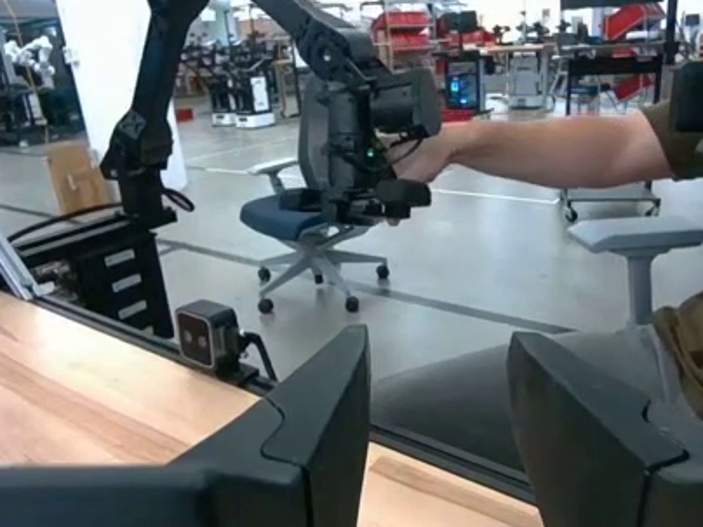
Prompt: how far away is the surface at (336, 395) from the camera in this shot
Response: About 7.7 cm

Prompt: Estimate the true distance between the surface at (618, 159) and the surface at (479, 479).
Response: About 41.7 cm

Prompt: closer one? the surface at (155, 65) / the surface at (482, 466)
Response: The surface at (482, 466)

Prompt: is the surface at (620, 160) closer than 30 cm to the camera
Response: No

Prompt: Taking depth into account, what's the distance between the surface at (482, 466) and the surface at (117, 93)?
Response: About 394.2 cm

Prompt: how far is it the surface at (336, 395) to the surface at (620, 160)
Response: About 60.6 cm

